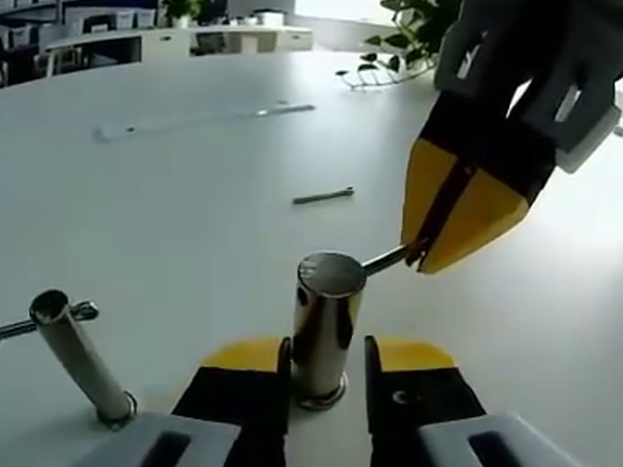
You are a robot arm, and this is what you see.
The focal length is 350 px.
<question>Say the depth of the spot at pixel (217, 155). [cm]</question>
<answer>Roughly 31.3 centimetres.</answer>
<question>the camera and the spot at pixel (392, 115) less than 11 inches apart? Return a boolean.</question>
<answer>False</answer>
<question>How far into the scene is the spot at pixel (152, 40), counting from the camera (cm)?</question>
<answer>Somewhere near 215.7 centimetres.</answer>
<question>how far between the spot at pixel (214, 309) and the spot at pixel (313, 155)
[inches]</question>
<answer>That's roughly 8.2 inches.</answer>
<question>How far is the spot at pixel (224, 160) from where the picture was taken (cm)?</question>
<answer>The spot at pixel (224, 160) sits about 30.6 centimetres away.</answer>
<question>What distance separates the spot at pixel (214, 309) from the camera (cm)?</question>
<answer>The depth is 16.6 centimetres.</answer>
